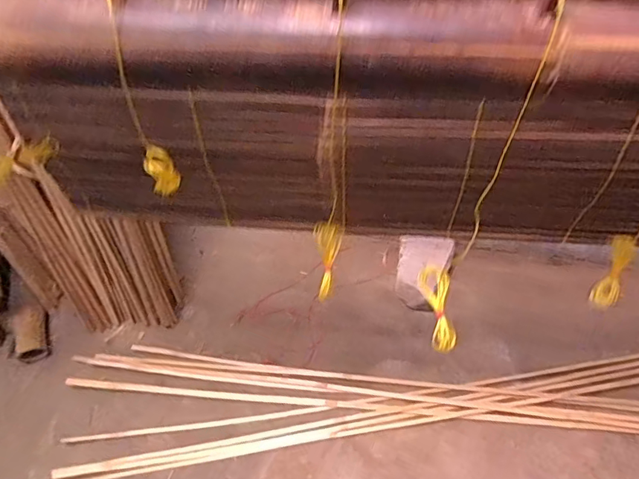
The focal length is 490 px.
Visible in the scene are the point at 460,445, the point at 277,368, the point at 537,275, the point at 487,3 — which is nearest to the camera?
the point at 487,3

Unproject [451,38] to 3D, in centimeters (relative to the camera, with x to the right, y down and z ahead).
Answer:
(9.3, -14.3, 34.4)

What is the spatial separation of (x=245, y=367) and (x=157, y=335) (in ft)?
0.76

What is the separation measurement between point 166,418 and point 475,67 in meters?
0.99

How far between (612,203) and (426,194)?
0.22 meters

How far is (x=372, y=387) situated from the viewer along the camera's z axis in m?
1.09

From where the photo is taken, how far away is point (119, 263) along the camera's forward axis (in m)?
1.12

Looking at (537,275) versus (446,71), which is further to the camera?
(537,275)

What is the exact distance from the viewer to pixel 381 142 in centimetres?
53.2

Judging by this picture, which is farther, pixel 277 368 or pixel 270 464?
pixel 277 368

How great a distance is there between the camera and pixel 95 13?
366 millimetres

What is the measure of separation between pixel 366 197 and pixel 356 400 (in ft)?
2.02

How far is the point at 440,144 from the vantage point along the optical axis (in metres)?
0.53

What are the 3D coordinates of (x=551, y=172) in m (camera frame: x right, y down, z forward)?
(0.262, -0.076, 0.549)

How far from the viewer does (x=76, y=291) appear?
1.14 metres

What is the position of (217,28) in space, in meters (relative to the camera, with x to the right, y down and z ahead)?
(-0.075, -0.156, 0.360)

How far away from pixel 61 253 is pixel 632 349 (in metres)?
1.32

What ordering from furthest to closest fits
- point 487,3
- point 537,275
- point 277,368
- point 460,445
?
point 537,275 → point 277,368 → point 460,445 → point 487,3

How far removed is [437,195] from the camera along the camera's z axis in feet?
1.97

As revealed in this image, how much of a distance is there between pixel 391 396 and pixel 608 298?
1.904ft

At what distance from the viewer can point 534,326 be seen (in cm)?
117.9

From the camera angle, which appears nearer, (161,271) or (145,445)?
(145,445)

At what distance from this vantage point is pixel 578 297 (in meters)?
1.20
